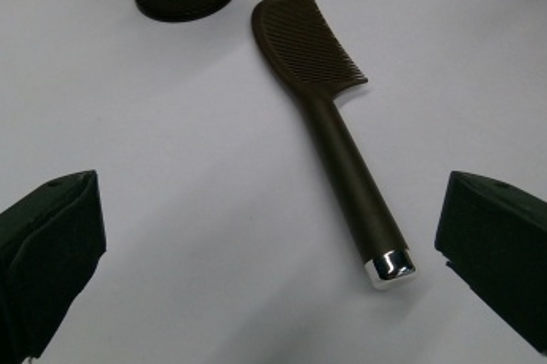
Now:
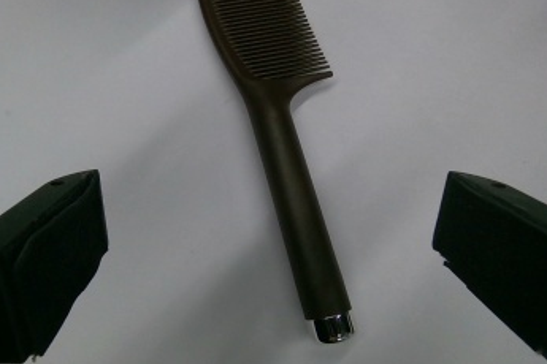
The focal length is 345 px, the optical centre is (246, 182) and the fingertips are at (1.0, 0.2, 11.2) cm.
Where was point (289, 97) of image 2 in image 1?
[334, 95]
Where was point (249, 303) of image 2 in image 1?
[306, 261]
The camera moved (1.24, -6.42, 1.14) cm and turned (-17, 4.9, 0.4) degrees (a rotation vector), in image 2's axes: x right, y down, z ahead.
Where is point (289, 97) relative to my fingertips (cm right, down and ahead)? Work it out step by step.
Match in image 1: (334, 95)
Lens distortion: small
Corrected for the turn = (334, 95) rotated by (17, -4.9, -0.4) degrees = (311, -24)
Disparity in y = -24 - 97 = -121 px
Pixels from centre = -24 - 182 = -206 px
Depth = (focal length * move down - pixels from centre * move ahead) / disparity = (345 * (-6.42) - (-206) * 1.14) / (-121) = (-2214.9 - (-234.84)) / (-121) = -1980.06 / (-121) = 16.4 cm
Right of the camera = (x - centre x) * depth / focal length = (289 - 246) * 16.4 / 345 = 2.0 cm
Down from the camera = (y - centre y) * depth / focal length = (97 - 182) * 16.4 / 345 = -4.0 cm
Offset = (right, down, depth) - fingertips = (2.0, -4.0, 16.4) - (1.0, 0.2, 11.2) = (1.0, -4.2, 5.2) cm
Would closing now pinch that exact spot? no
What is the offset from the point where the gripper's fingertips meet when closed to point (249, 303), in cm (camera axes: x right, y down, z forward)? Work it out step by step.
Match in image 1: (306, 261)
Lens distortion: small
Corrected for the turn = (306, 261) rotated by (17, -4.9, -0.4) degrees = (275, 157)
Disparity in y = 157 - 303 = -146 px
Pixels from centre = 157 - 182 = -25 px
Depth = (focal length * move down - pixels from centre * move ahead) / disparity = (345 * (-6.42) - (-25) * 1.14) / (-146) = (-2214.9 - (-28.5)) / (-146) = -2186.4 / (-146) = 15.0 cm
Right of the camera = (x - centre x) * depth / focal length = (249 - 246) * 15.0 / 345 = 0.1 cm
Down from the camera = (y - centre y) * depth / focal length = (303 - 182) * 15.0 / 345 = 5.3 cm
Offset = (right, down, depth) - fingertips = (0.1, 5.3, 15.0) - (1.0, 0.2, 11.2) = (-0.9, 5.1, 3.8) cm
Would closing now pinch that exact spot? no
